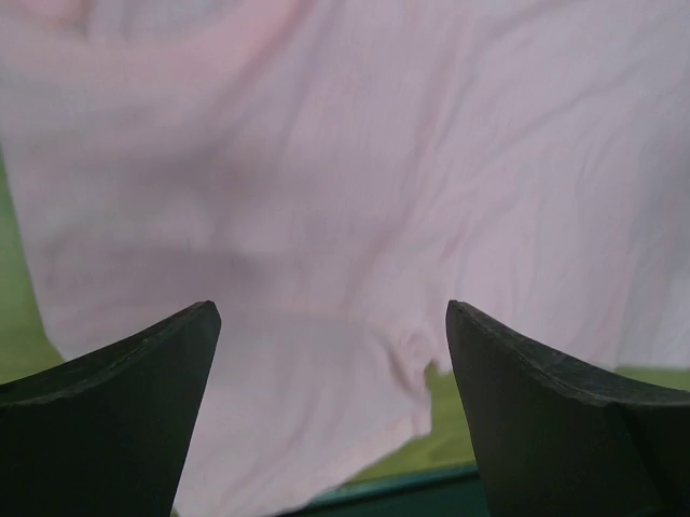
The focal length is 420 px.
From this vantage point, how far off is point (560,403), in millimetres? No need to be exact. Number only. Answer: 73
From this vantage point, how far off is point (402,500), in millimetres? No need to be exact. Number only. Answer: 321
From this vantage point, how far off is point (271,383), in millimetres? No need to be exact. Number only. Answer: 242
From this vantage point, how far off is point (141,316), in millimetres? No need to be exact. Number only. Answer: 201
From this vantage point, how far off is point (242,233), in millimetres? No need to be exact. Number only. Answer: 209
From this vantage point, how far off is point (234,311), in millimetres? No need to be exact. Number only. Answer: 219
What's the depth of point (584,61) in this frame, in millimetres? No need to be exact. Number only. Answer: 266
